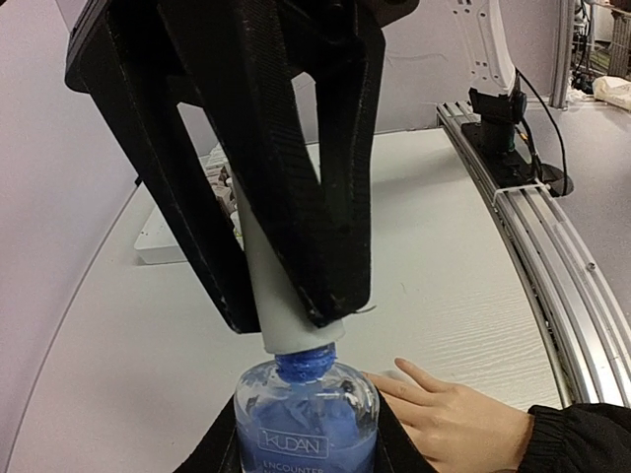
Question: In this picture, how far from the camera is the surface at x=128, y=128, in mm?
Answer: 60 millimetres

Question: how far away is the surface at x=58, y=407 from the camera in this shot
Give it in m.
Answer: 0.344 metres

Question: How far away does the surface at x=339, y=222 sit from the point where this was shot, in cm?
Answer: 6.7 centimetres

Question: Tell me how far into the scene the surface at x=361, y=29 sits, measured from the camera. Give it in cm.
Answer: 7.5 centimetres

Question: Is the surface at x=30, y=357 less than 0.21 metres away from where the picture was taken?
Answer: nope

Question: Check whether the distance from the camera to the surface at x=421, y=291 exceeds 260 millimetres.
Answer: yep

